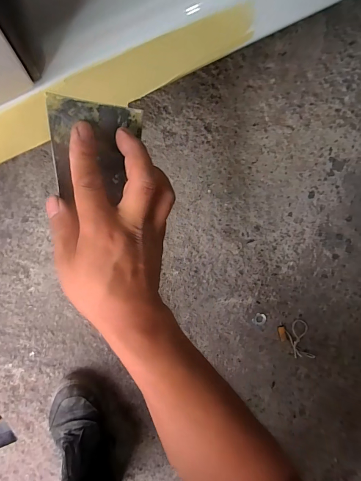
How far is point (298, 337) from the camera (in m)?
0.519
